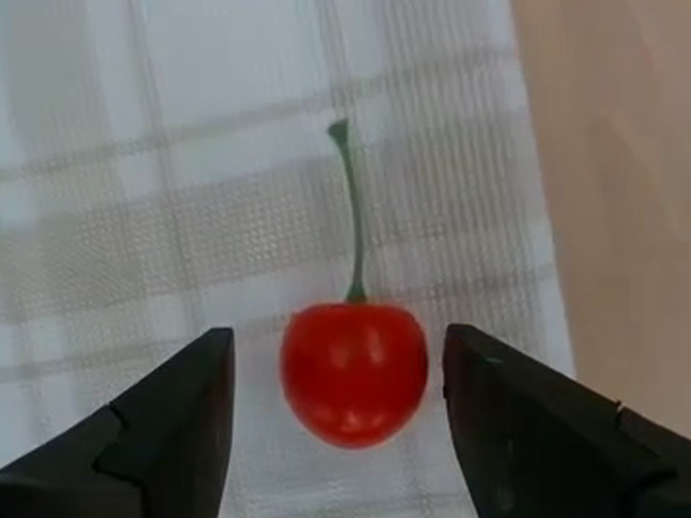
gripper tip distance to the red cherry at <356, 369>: 10 mm
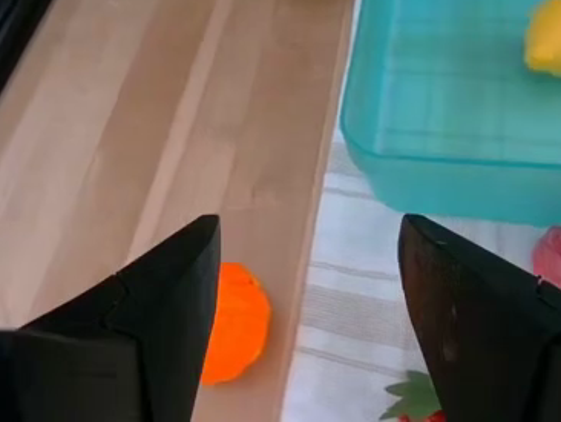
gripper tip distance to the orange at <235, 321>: 109 mm
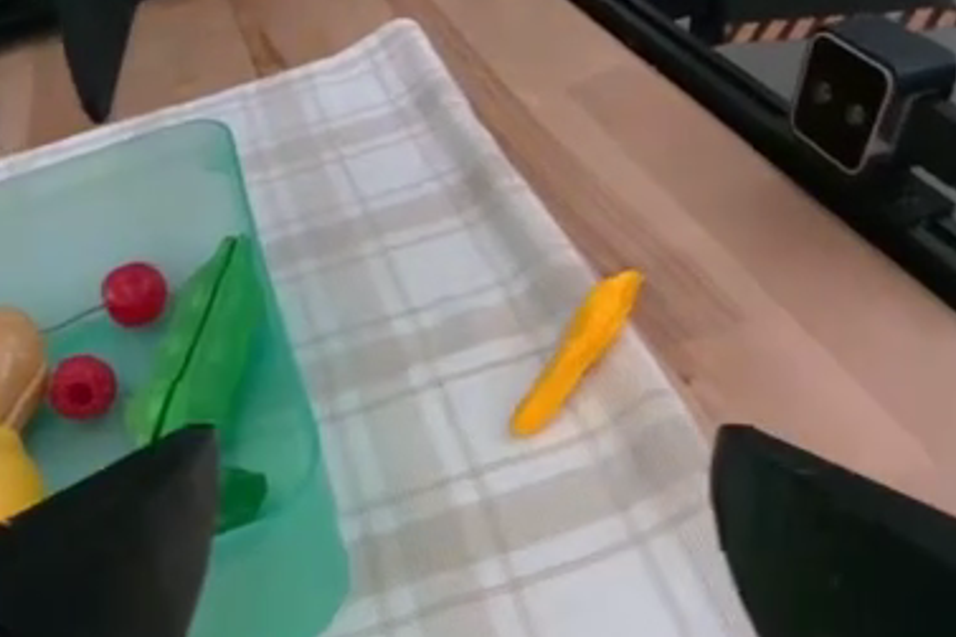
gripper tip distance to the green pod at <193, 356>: 171 mm
